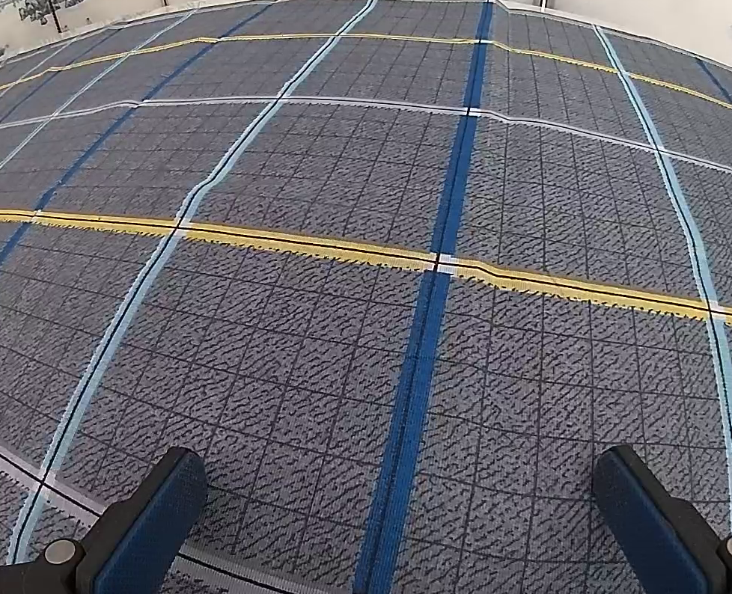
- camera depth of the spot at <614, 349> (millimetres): 126
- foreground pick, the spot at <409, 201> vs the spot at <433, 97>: spot at <409, 201>
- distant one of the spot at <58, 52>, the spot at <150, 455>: spot at <58, 52>
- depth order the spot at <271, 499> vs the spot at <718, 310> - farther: spot at <718, 310>
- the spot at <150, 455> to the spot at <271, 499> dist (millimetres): 39
